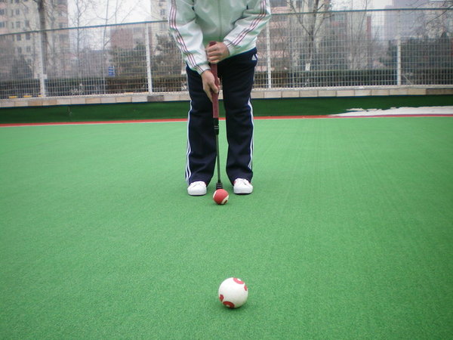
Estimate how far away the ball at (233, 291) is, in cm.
124.0
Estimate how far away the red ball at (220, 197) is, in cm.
236.9
